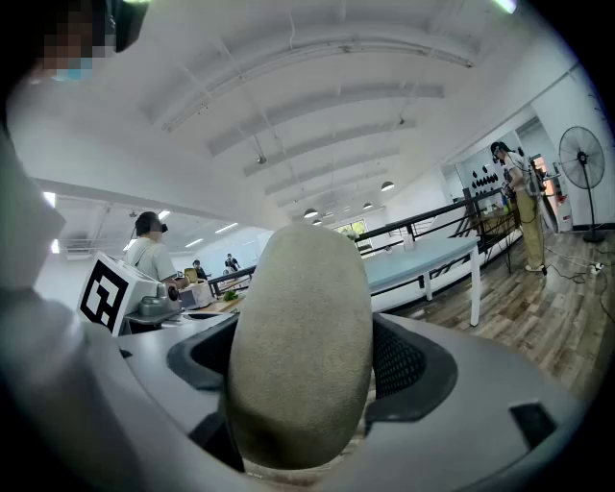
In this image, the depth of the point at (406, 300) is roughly 147 cm.
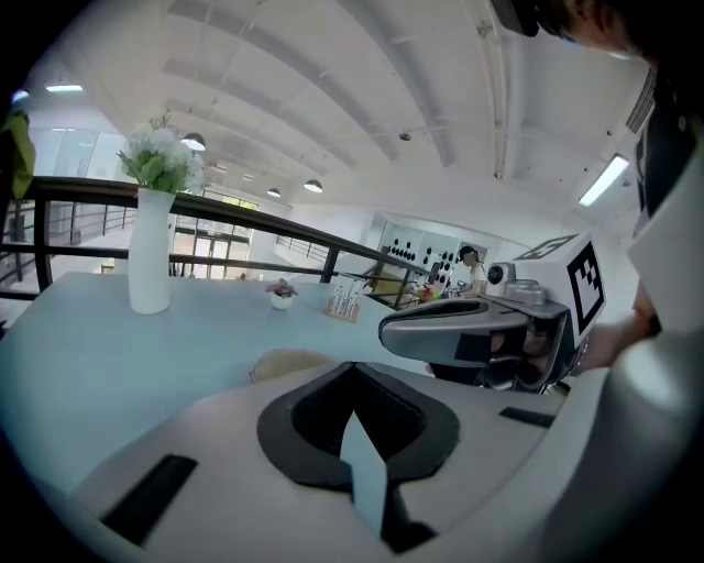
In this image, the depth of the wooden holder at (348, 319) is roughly 53 cm.
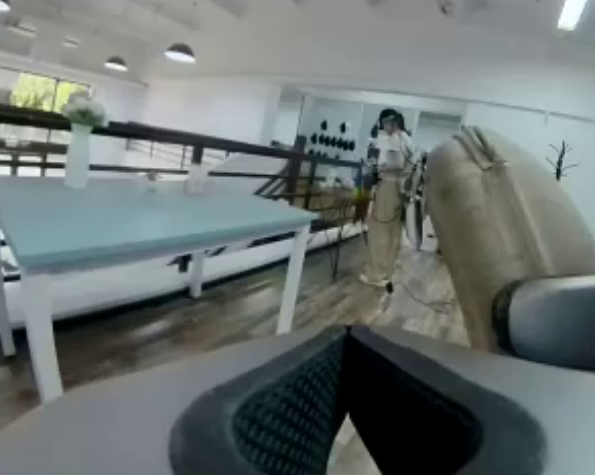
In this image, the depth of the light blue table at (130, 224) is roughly 84 cm.
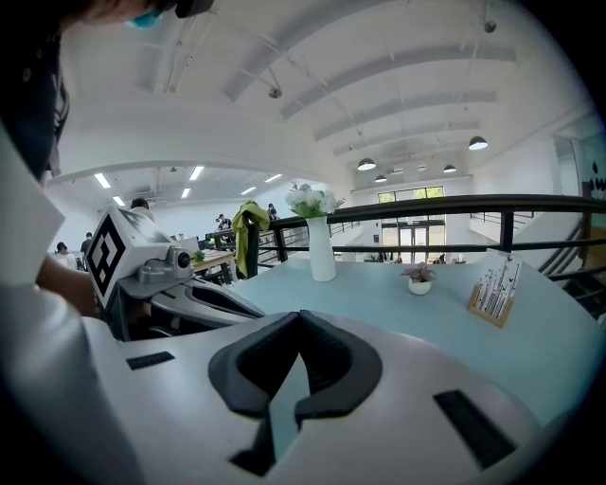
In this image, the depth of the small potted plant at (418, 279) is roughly 30 cm.
